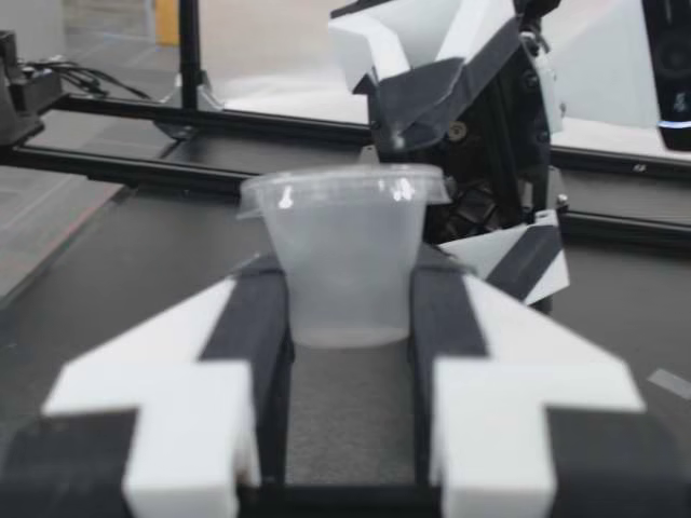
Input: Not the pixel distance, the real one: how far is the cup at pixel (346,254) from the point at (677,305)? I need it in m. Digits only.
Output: 0.517
